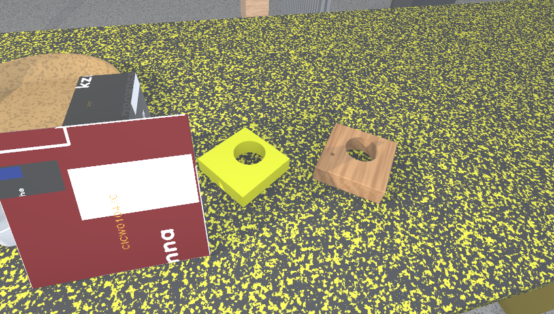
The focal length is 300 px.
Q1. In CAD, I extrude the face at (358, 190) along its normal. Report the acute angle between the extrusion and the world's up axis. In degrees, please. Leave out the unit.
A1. 90

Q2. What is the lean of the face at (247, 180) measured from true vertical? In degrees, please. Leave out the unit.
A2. 90

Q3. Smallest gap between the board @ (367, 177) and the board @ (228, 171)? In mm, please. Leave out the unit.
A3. 26

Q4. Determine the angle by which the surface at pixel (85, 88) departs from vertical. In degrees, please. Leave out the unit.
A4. 90

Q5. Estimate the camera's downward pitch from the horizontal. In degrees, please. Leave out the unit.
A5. 49

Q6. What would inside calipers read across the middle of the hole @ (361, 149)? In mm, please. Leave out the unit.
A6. 33

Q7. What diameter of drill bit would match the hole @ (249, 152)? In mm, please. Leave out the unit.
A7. 31

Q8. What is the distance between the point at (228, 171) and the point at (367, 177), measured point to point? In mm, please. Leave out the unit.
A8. 128

